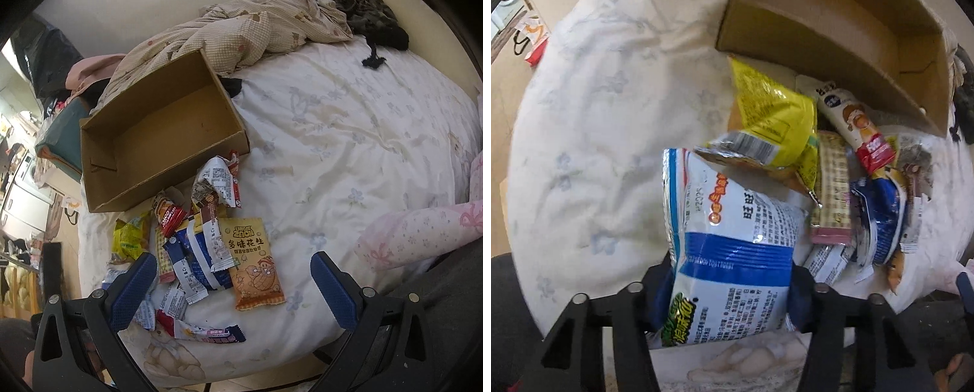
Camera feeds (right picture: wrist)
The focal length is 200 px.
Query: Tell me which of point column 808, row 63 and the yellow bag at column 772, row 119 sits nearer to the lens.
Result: the yellow bag at column 772, row 119
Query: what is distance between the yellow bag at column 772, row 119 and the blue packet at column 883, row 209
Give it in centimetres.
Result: 12.8 centimetres
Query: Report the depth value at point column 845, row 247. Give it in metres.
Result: 0.147 metres
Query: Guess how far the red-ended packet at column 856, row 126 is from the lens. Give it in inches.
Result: 5.4 inches
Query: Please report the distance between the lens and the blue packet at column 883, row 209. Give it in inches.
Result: 5.4 inches
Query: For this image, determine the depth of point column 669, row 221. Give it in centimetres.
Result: 8.8 centimetres
